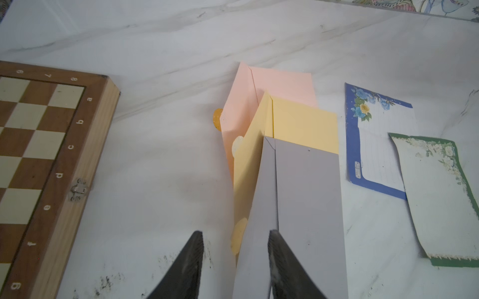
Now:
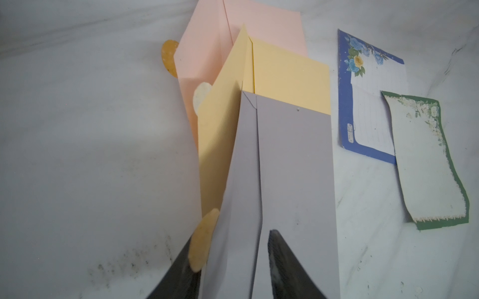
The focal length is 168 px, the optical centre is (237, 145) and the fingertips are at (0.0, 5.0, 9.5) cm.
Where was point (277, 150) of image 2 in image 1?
[291, 182]
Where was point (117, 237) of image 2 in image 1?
[176, 240]
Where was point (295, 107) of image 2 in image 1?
[307, 148]
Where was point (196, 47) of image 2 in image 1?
[233, 110]
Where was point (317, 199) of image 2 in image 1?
[326, 225]
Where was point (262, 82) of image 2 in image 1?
[280, 129]
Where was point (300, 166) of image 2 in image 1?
[311, 196]
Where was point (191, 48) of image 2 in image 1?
[230, 111]
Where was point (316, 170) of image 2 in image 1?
[325, 201]
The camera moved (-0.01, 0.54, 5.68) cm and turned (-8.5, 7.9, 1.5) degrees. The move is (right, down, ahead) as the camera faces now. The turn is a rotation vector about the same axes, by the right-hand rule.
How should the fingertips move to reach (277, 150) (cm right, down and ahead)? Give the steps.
In image 1: (291, 182)
Lens distortion: small, but non-square pixels can throw off triangulation
Depth by eye ≈ 16.6 cm
Right of the camera = (x − centre x) × depth ÷ focal length = (277 − 237) × 16.6 ÷ 168 = 4.0 cm
Down from the camera = (y − centre y) × depth ÷ focal length = (150 − 145) × 16.6 ÷ 168 = 0.5 cm
From the fingertips = (right, down, depth) − fingertips = (4.0, 0.5, 16.6) − (0.0, 5.0, 9.5) = (4.0, -4.5, 7.1) cm
Is that point where the fingertips would close? no
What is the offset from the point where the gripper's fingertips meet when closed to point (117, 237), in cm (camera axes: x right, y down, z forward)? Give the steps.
In image 1: (176, 240)
Lens distortion: small
Corrected for the turn = (176, 240) rotated by (8.5, -7.9, -1.5) degrees = (156, 216)
Disparity in x = 156 − 117 = 39 px
Pixels from centre = 156 − 237 = -81 px
Depth = (focal length × move right − pixels from centre × move ahead) ÷ disparity = (168 × (-0.01) − (-81) × 5.68) ÷ 39 = (-1.68 − (-460.08)) ÷ 39 = 458.4 ÷ 39 = 11.8 cm
Right of the camera ≈ -8.4 cm
Down from the camera ≈ 6.1 cm
From the fingertips = (right, down, depth) − fingertips = (-8.4, 6.1, 11.8) − (0.0, 5.0, 9.5) = (-8.4, 1.1, 2.3) cm
Is that point where the fingertips would close? no
